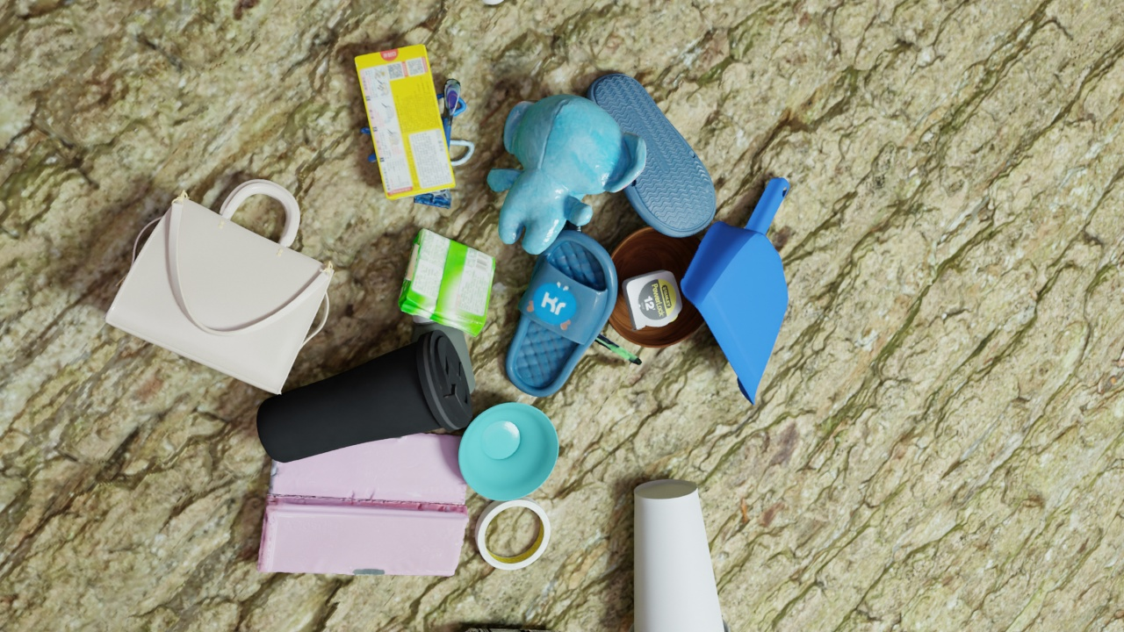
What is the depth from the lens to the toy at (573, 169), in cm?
88.5
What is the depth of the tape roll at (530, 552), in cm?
101.2
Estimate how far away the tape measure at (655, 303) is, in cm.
93.2
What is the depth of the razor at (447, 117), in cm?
88.2
